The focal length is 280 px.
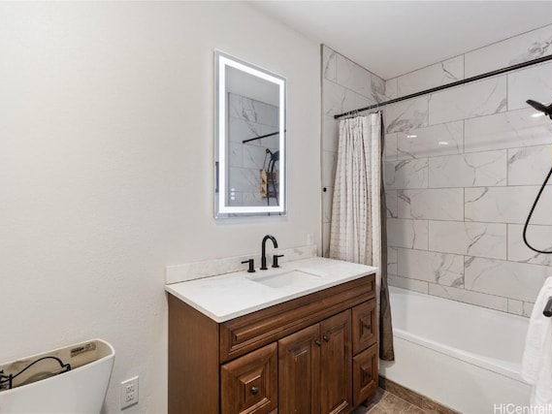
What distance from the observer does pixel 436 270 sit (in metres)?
2.60

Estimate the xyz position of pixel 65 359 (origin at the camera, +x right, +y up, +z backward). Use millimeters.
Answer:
(-853, -617, -1091)

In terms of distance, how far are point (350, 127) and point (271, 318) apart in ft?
5.22

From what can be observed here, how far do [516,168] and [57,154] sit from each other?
115 inches

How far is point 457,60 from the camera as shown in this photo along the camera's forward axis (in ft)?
8.21

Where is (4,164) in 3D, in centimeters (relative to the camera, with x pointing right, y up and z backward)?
(-102, 16, -100)

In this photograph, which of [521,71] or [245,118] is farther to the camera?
[521,71]

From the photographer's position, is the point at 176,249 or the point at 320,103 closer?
the point at 176,249

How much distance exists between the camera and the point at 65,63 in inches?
44.6

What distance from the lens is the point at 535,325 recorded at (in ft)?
3.32

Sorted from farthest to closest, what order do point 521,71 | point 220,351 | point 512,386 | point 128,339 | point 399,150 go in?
point 399,150, point 521,71, point 512,386, point 128,339, point 220,351

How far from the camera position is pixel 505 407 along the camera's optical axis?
5.19 feet

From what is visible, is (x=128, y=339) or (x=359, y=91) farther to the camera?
(x=359, y=91)

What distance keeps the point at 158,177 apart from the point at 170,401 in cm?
115

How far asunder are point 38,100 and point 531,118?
302 cm

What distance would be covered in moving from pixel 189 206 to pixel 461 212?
2.27m

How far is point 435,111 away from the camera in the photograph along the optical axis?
8.57ft

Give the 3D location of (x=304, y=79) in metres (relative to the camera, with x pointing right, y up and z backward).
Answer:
(0.21, 0.97, -2.14)

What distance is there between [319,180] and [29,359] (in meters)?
1.96

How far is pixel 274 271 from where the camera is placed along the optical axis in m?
1.76

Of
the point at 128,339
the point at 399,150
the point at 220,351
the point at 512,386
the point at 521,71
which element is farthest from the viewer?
the point at 399,150

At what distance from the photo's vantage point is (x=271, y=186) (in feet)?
6.33

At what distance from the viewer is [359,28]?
2.08m
